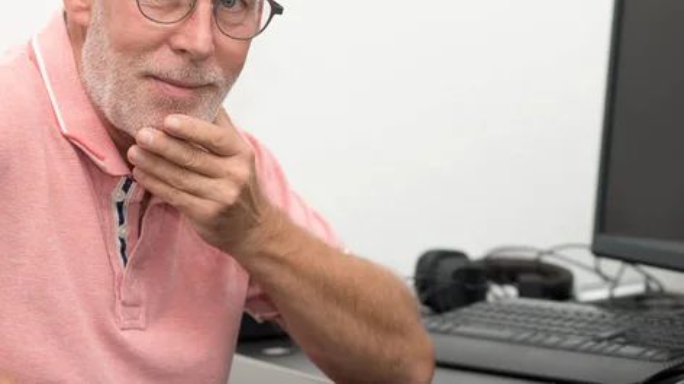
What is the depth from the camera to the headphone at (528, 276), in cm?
224.2
